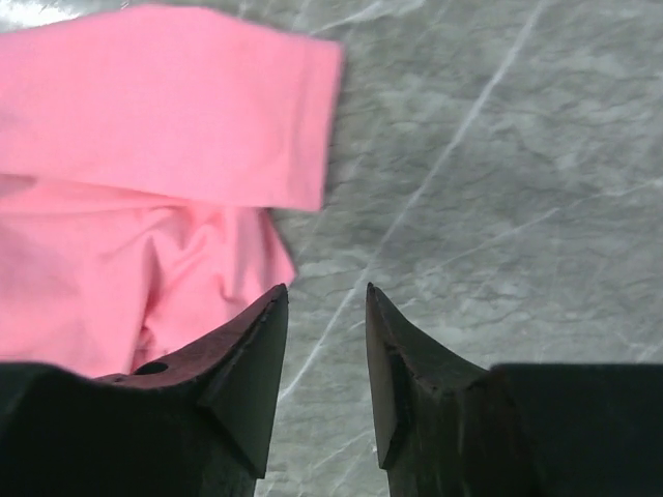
Compare the depth of the spot at pixel column 556, row 326 and the spot at pixel column 167, row 300. Which is farther? Answer in JSON. -> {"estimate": "spot at pixel column 556, row 326"}
Report the depth value at the spot at pixel column 408, row 110. Use meters. Answer in JSON. -> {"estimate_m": 0.221}
Is the spot at pixel column 29, row 51 more distant from the camera than 0.4m? Answer in JSON. -> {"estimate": false}
Estimate how far from the lens the spot at pixel column 312, row 272 is. Use meters. Answer in JSON. -> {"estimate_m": 0.242}
From where this photo was taken, how far away is the spot at pixel column 83, row 340 in meters? Answer in JSON. -> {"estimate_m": 0.210}
